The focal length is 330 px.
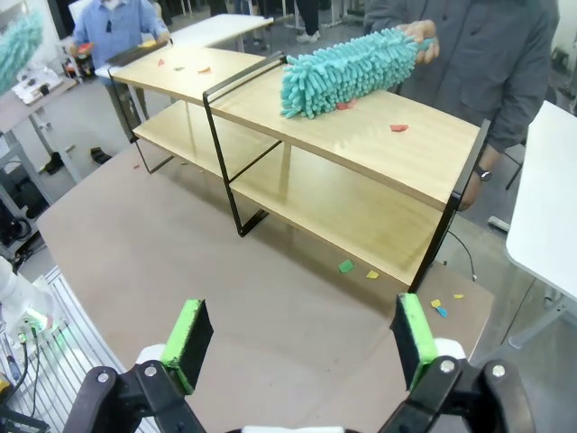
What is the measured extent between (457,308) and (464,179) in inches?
14.31

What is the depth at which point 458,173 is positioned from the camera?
361 millimetres

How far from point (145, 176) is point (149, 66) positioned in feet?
1.19

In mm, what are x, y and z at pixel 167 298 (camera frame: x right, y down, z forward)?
(-263, 162, 658)

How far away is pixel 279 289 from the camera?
2.151 ft

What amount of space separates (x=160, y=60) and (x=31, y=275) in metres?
1.93

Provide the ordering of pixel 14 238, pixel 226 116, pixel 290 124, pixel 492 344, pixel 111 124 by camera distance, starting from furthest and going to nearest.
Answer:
pixel 111 124
pixel 14 238
pixel 492 344
pixel 226 116
pixel 290 124

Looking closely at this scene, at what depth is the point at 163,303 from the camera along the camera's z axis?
0.65m

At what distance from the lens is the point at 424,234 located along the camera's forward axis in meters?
0.52

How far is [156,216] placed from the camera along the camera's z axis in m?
0.82

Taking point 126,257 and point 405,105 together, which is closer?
point 405,105

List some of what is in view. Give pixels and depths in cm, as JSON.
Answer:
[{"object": "top board", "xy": [370, 131], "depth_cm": 42.3}]

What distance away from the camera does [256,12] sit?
3883 mm

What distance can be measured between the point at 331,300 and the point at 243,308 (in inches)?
6.88

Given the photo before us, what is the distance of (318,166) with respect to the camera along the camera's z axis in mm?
655

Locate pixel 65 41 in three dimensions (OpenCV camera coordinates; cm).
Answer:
(-340.5, -274.9, 357.0)

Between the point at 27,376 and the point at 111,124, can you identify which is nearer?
the point at 27,376

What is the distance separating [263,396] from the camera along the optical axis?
515 millimetres
